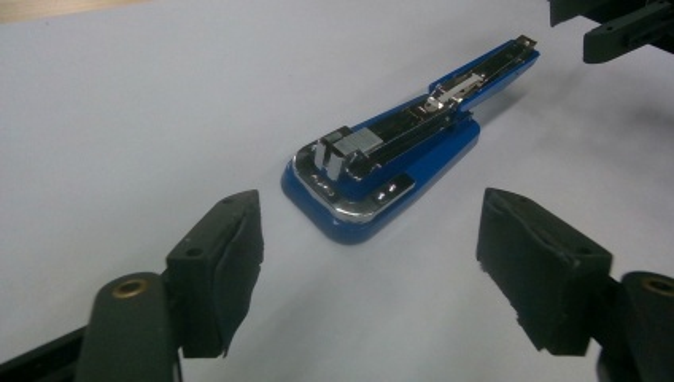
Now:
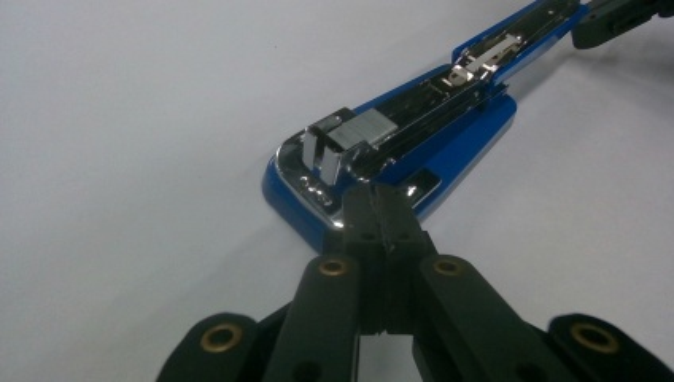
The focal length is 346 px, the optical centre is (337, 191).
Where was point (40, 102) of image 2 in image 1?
[112, 114]
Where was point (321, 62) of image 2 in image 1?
[327, 89]
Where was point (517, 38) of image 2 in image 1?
[481, 76]
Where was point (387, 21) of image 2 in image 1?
[381, 56]
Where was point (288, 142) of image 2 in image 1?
[302, 150]
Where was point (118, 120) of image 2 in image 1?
[171, 129]
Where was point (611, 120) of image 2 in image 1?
[559, 142]
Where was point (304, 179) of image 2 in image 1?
[314, 176]
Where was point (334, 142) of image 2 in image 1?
[337, 150]
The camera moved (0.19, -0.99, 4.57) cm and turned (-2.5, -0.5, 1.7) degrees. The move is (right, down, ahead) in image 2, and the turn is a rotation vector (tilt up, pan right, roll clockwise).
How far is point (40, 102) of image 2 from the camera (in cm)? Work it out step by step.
Match in image 1: (112, 114)
Lens distortion: small
Corrected for the turn = (112, 114) rotated by (2.5, 0.5, -1.7) degrees = (112, 105)
Disparity in x = 112 - 40 = 72 px
Pixels from centre = 112 - 337 = -225 px
Depth = (focal length · move right - pixels from centre · move ahead) / disparity = (346 · 0.19 - (-225) · 4.57) / 72 = (65.74 - (-1028.25)) / 72 = 1093.99 / 72 = 15.2 cm
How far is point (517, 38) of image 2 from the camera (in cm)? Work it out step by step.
Match in image 1: (481, 76)
Lens distortion: small
Corrected for the turn = (481, 76) rotated by (2.5, 0.5, -1.7) degrees = (483, 54)
Disparity in x = 483 - 517 = -34 px
Pixels from centre = 483 - 337 = 146 px
Depth = (focal length · move right - pixels from centre · move ahead) / disparity = (346 · 0.19 - 146 · 4.57) / (-34) = (65.74 - 667.22) / (-34) = -601.48 / (-34) = 17.7 cm
